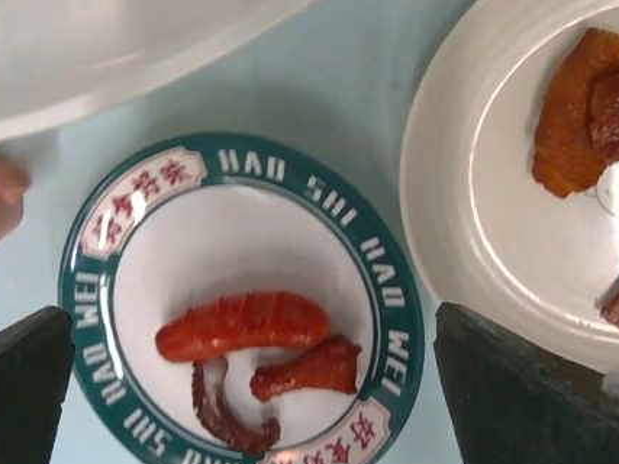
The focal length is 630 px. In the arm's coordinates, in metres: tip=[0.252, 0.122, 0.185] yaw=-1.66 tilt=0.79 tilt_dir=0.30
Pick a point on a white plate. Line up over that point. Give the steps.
White plate: pixel (447, 184)
Where the gripper would land: (371, 230)
Error right in the image ≈ 0.032 m
Error up in the image ≈ 0.021 m
Image right, in the arm's axes = (cos(yaw), sin(yaw)) = (cos(-1.66), sin(-1.66)) = (-0.089, -0.996)
Image up, in the arm's axes = (-sin(yaw), cos(yaw)) = (0.996, -0.089)
Move = error right × image right + error up × image up = 0.032 × (-0.089, -0.996) + 0.021 × (0.996, -0.089) = (0.018, -0.034) m
New position = tip + move = (0.252, 0.122) + (0.018, -0.034) = (0.270, 0.088) m
Distance to move = √(0.018² + (-0.034)²) = 0.038 m
Lined up before the move (within 0.02 m)? 0.038 ≥ 0.02, so no
